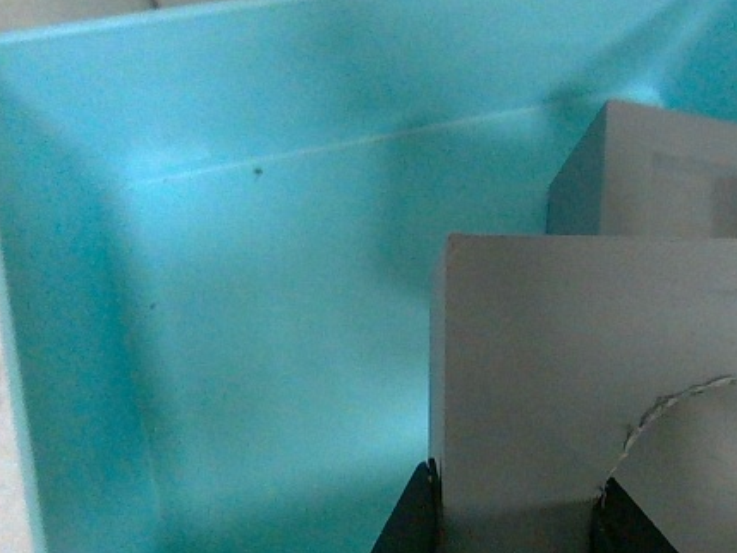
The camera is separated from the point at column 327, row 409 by 12 inches.
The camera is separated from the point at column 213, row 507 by 11 inches.
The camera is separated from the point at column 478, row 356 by 4 inches.
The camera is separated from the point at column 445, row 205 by 14 inches.
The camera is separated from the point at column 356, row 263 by 13 inches.
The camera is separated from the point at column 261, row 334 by 12 inches.
